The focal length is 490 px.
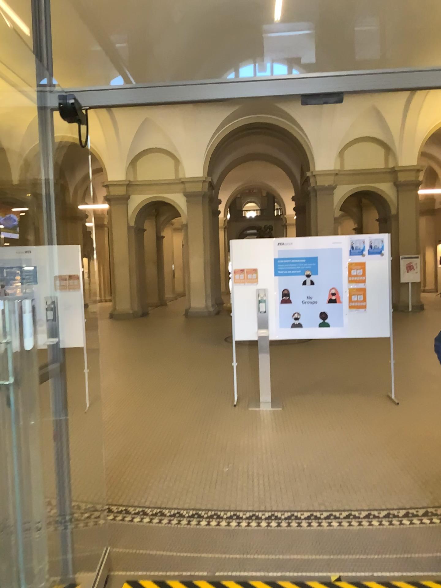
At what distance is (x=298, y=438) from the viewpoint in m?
4.44

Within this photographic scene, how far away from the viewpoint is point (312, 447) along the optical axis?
4191 mm

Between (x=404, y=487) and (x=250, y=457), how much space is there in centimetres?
122

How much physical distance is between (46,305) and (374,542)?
7.47 ft

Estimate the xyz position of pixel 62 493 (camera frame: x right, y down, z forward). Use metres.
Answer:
(-0.64, 0.84, 1.98)

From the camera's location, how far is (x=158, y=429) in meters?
4.79

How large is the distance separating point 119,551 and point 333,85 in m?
2.71

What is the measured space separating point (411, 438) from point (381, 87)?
312cm

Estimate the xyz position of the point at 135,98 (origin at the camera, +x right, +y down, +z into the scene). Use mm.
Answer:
(-405, -910, 2357)

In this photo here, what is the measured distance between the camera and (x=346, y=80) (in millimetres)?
2371

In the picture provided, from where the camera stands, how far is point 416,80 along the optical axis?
7.64 ft

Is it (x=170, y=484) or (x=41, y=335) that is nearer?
(x=41, y=335)

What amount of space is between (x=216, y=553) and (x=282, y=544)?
37 centimetres

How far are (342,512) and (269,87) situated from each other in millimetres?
2499

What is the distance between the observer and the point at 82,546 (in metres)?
2.77

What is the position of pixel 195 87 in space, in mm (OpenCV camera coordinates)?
(-117, -965, 2357)

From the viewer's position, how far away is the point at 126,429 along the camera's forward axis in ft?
15.7

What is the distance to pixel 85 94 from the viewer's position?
243 centimetres

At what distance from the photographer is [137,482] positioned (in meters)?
3.62

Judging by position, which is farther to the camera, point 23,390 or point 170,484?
point 170,484
